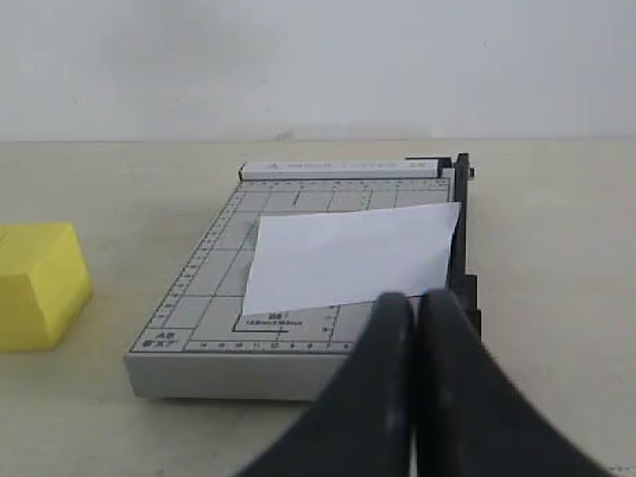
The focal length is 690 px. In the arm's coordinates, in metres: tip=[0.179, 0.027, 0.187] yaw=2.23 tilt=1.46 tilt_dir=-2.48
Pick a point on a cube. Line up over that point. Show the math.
Cube: at (32, 276)
Where the gripper would land: below the picture
Error right in the picture ≈ -0.249 m
Error up in the picture ≈ 0.262 m
Picture right, in the arm's axes = (cos(yaw), sin(yaw)) = (cos(2.23), sin(2.23)) = (-0.612, 0.790)
Picture up, in the arm's axes = (-sin(yaw), cos(yaw)) = (-0.790, -0.612)
Move = error right · picture right + error up · picture up = -0.249 · (-0.612, 0.790) + 0.262 · (-0.790, -0.612) = (-0.055, -0.357) m
Target = tip + move = (0.179, 0.027) + (-0.055, -0.357) = (0.124, -0.330) m
Distance to move = √((-0.055)² + (-0.357)²) = 0.361 m
Already lined up (within 0.02 m)? 0.361 ≥ 0.02, so no
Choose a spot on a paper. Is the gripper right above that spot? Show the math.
Paper: at (317, 261)
Where the gripper would land: below the picture
Error right in the picture ≈ -0.075 m
Error up in the picture ≈ 0.281 m
Picture right, in the arm's axes = (cos(yaw), sin(yaw)) = (cos(2.23), sin(2.23)) = (-0.612, 0.790)
Picture up, in the arm's axes = (-sin(yaw), cos(yaw)) = (-0.790, -0.612)
Move = error right · picture right + error up · picture up = -0.075 · (-0.612, 0.790) + 0.281 · (-0.790, -0.612) = (-0.176, -0.231) m
Target = tip + move = (0.179, 0.027) + (-0.176, -0.231) = (0.003, -0.204) m
Distance to move = √((-0.176)² + (-0.231)²) = 0.290 m
Lined up (within 0.02 m)? 0.290 ≥ 0.02, so no
